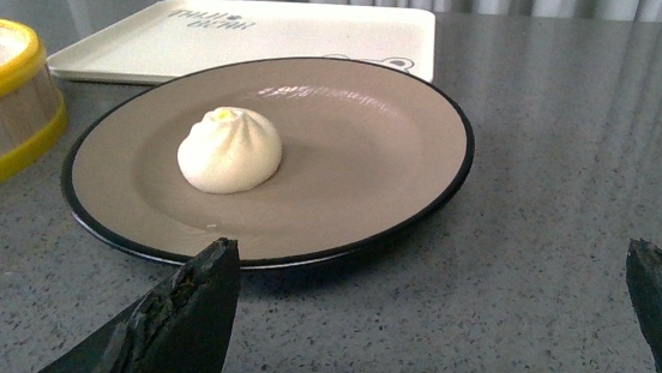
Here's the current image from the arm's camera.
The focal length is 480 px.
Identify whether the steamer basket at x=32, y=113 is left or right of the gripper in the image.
Should be left.
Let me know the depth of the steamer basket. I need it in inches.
Its depth is about 13.1 in.
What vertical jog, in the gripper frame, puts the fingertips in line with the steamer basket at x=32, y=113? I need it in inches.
Move the gripper 3.0 in down.
